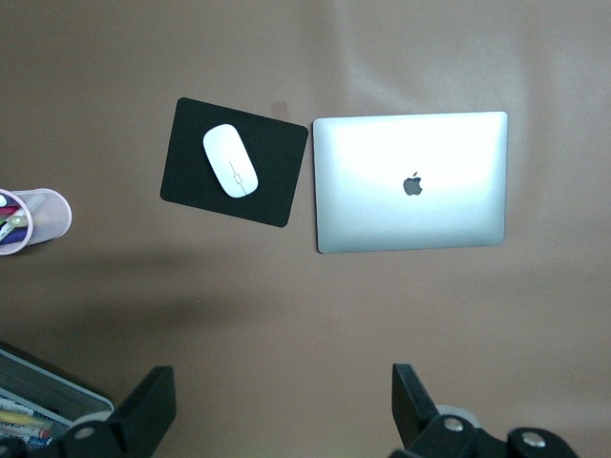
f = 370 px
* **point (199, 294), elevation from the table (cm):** 0.0
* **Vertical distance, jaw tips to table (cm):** 43.7
